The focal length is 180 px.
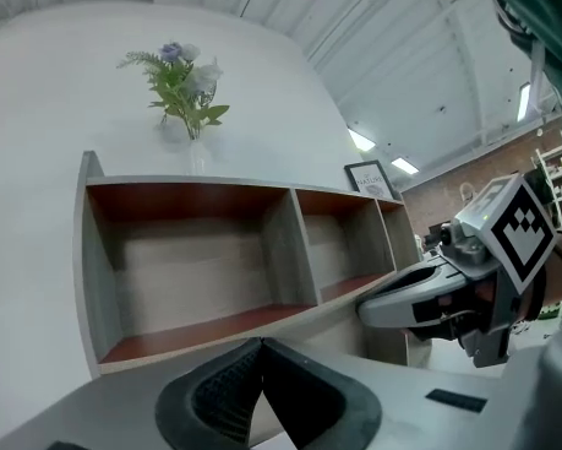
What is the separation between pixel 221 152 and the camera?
0.421 metres

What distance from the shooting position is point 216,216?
37.0cm

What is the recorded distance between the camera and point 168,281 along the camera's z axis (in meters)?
0.280

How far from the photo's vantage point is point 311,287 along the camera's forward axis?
292mm

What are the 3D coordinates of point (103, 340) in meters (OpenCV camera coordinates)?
(-0.204, 0.128, 0.131)

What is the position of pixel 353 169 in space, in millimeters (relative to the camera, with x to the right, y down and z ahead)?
(293, -227, 734)

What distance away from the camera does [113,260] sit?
235mm

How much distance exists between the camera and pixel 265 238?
15.81 inches

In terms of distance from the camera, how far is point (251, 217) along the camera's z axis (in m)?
0.419

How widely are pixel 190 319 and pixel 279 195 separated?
0.280 metres

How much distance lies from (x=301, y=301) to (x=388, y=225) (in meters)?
0.581

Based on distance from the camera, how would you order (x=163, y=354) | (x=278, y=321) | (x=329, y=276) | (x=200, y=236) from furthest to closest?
(x=329, y=276) > (x=200, y=236) > (x=278, y=321) > (x=163, y=354)

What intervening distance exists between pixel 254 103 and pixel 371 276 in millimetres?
628

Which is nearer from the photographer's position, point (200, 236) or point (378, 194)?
point (200, 236)

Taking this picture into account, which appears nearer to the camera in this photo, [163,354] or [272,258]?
[163,354]

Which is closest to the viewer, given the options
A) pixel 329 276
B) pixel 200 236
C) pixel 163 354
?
pixel 163 354

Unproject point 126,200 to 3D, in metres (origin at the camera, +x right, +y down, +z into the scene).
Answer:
(-0.217, -0.042, 0.213)

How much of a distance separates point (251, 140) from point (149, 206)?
340mm

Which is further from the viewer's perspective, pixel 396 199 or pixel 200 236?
pixel 396 199

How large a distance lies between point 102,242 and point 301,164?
54.4 cm

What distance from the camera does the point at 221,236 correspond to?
0.368 meters

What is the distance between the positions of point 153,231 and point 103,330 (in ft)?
0.637

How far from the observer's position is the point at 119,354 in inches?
5.14
